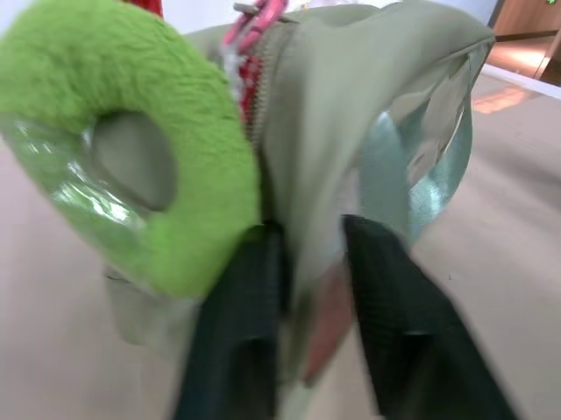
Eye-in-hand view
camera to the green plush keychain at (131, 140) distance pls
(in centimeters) about 8.9 centimeters
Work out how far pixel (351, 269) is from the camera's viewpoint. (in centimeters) about 7.8 centimeters
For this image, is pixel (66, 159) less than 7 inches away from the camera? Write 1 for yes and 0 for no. 1
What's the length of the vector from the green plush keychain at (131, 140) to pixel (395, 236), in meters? about 0.070 meters
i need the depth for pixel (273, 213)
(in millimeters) about 89 millimeters
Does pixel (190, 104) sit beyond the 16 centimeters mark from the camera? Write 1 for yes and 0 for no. 0
